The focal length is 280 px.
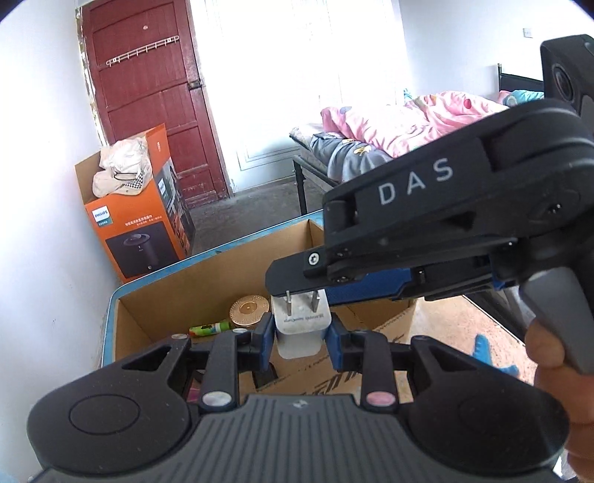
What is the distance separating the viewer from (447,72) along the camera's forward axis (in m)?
1.983

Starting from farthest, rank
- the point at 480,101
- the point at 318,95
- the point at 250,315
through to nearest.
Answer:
the point at 318,95 → the point at 480,101 → the point at 250,315

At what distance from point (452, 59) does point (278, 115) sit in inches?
71.05

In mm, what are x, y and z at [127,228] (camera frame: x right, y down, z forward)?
(-860, -129, 1206)

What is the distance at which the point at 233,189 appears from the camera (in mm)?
2121

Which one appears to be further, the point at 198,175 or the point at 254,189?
the point at 254,189

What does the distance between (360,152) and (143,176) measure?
3.124 ft

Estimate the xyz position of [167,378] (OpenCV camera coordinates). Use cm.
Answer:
(-3.7, 3.5, 6.6)

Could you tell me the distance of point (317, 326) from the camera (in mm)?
121

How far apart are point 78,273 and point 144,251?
1.282 feet

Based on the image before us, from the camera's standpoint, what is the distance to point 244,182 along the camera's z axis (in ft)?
6.946

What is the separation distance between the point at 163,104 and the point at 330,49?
4.363 feet

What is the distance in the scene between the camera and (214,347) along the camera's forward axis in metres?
0.087

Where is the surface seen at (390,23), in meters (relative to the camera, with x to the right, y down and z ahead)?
(0.799, -2.005, 1.683)

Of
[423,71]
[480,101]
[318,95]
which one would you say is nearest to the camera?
[480,101]

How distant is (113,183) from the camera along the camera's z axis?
3.583 feet

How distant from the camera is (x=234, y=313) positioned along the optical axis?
0.362 meters

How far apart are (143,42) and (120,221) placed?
1.350 metres

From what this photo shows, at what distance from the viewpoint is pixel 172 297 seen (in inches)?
14.35

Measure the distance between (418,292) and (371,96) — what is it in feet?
7.903

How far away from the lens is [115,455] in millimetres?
35

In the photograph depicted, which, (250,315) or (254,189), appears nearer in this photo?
(250,315)

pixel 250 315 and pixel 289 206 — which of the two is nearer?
pixel 250 315
